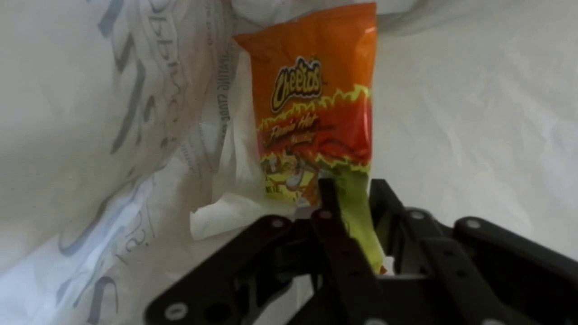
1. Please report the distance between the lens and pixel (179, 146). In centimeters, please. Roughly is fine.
It's roughly 20 centimeters from the lens.
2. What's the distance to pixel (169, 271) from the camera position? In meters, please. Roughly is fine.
The depth is 0.18 meters.
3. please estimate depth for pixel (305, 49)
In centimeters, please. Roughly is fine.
Its depth is about 16 centimeters.
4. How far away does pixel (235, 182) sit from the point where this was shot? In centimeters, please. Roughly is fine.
It's 24 centimeters away.
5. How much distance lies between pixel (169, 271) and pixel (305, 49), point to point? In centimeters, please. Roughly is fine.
Roughly 14 centimeters in a straight line.
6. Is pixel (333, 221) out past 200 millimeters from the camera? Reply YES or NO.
NO
